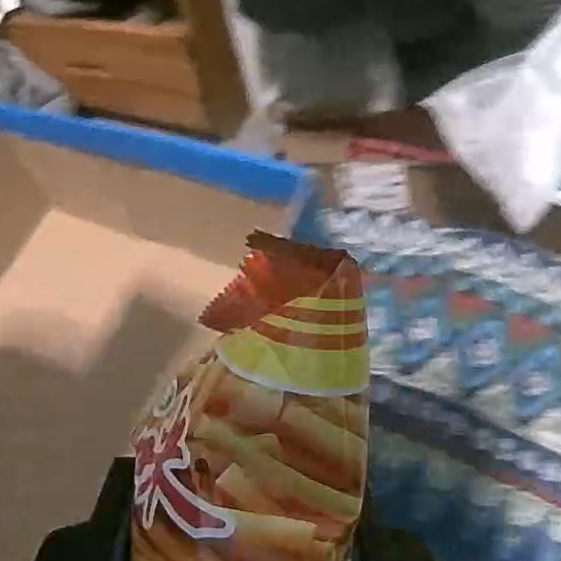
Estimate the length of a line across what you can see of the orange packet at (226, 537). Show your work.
Actual size ≈ 3.3 cm
Endpoints: (131, 534), (350, 542)
Size in pixels = √((350 - 131)² + (542 - 534)²) = 219 px
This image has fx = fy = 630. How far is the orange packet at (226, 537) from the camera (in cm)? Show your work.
Depth = focal length · actual size / size in pixels = 630 · 3.3 / 219 = 9.5 cm
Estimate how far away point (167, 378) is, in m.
0.35
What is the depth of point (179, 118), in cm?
86.8
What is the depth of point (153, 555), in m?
0.09
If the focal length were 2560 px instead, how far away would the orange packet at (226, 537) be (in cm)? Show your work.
Depth = focal length · actual size / size in pixels = 2560 · 3.3 / 219 = 38.6 cm
